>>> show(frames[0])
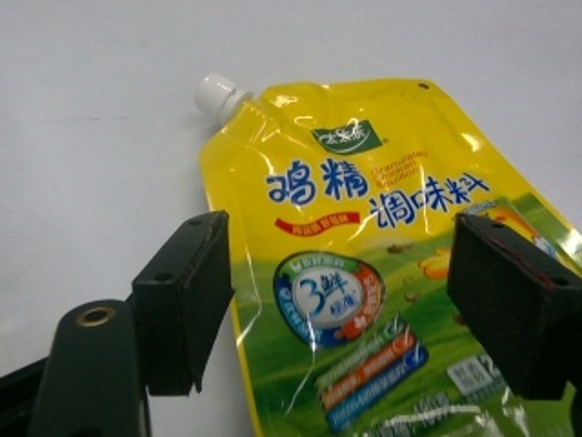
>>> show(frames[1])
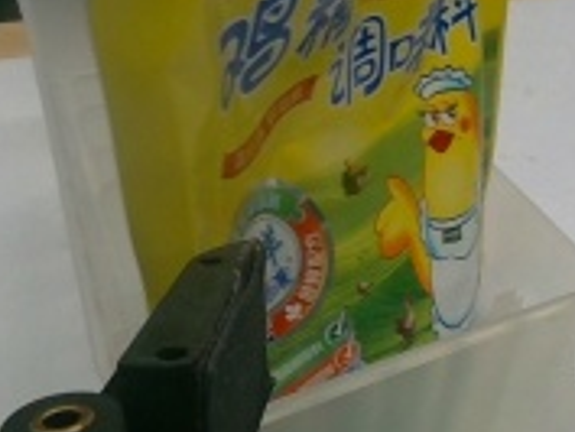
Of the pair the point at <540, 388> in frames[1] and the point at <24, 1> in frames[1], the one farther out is the point at <24, 1> in frames[1].
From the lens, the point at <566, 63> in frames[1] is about 0.422 meters away.
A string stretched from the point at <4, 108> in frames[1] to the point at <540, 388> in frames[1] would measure 0.319 meters.
